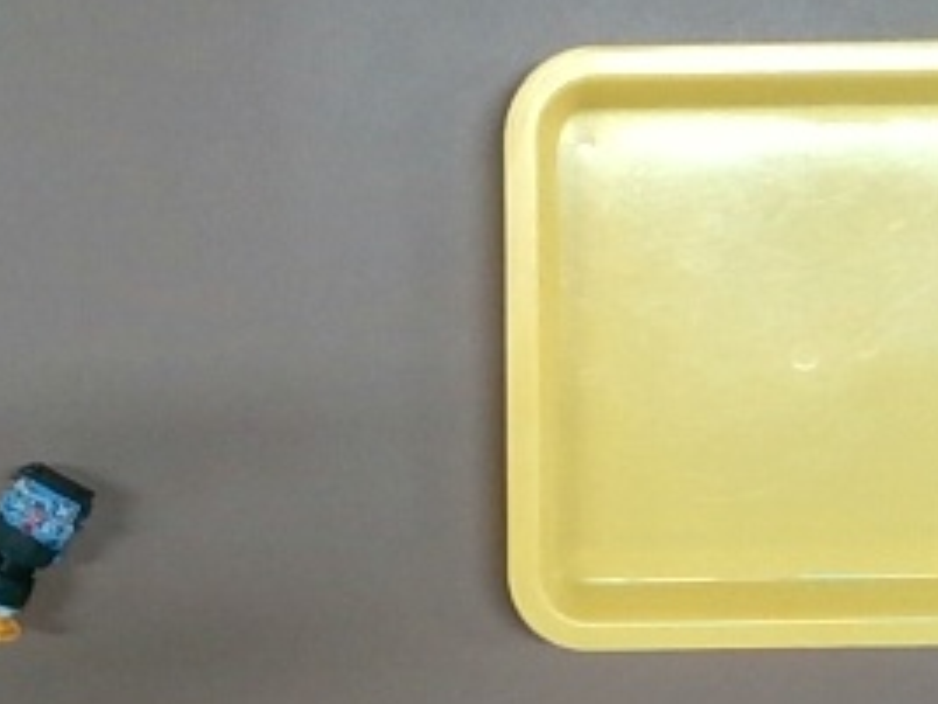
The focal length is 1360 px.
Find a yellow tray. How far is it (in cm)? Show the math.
Location: (890, 327)
Opposite edges: (895, 46), (907, 641)
Size in pixels = √((907 − 895)² + (641 − 46)²) = 595 px
True size ≈ 26.3 cm
Depth = focal length × true size / size in pixels = 1360 × 26.3 / 595 = 60.1 cm
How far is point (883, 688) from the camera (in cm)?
65.8
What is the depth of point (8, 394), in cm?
63.0
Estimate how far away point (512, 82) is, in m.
0.594
